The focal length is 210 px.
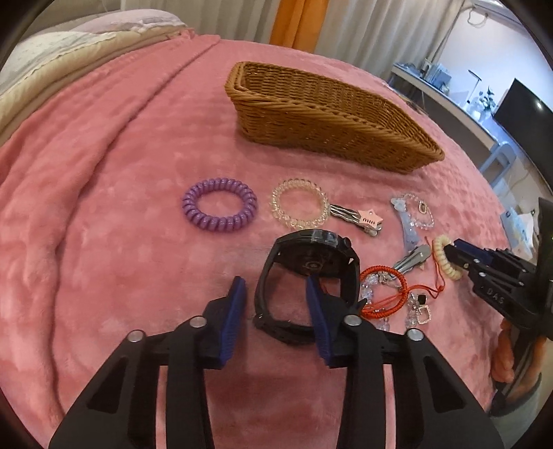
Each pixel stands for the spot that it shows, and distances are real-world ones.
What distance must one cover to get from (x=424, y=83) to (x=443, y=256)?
1.958 m

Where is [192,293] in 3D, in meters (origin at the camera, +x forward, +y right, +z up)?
(0.111, -0.048, -0.037)

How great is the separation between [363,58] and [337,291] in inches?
90.10

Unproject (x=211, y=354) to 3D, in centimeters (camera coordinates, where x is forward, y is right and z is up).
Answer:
(6.3, -2.2, -4.4)

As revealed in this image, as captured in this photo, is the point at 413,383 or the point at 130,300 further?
the point at 130,300

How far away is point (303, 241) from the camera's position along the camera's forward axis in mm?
118

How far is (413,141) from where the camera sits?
19.0 centimetres

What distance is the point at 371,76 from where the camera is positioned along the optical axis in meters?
0.986

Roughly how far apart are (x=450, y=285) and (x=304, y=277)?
0.162m

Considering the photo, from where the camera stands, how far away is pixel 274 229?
0.497 feet

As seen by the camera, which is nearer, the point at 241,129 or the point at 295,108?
the point at 295,108

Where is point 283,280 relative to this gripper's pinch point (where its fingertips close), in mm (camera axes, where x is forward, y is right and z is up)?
(0, 5, 2)

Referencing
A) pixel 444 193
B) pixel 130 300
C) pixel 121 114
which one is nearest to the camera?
pixel 130 300

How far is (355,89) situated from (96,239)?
0.404 metres

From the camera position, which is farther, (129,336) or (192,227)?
(192,227)

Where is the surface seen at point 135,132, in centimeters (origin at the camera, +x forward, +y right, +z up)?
(18.4, -15.9, 10.9)

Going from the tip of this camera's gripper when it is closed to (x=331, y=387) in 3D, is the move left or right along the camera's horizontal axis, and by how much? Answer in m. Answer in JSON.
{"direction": "right", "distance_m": 0.032}

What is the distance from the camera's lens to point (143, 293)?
0.102 meters

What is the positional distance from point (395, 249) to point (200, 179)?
17.8cm

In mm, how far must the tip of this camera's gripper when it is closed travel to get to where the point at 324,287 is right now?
32

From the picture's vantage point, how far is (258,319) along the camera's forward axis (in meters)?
0.105

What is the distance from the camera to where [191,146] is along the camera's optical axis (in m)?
0.187

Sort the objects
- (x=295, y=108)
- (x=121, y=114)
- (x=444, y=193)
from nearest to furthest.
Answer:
(x=295, y=108)
(x=121, y=114)
(x=444, y=193)

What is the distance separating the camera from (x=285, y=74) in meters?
0.269

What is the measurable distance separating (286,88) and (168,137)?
0.202m

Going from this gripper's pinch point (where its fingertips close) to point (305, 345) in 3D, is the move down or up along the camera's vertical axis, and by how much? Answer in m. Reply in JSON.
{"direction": "down", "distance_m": 0.032}

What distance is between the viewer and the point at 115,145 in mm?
166
